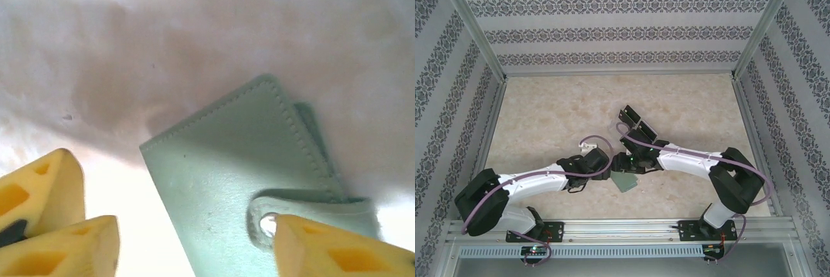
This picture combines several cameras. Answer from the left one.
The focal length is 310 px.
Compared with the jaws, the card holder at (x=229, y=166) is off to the right.
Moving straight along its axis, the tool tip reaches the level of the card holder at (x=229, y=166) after 0.04 m.
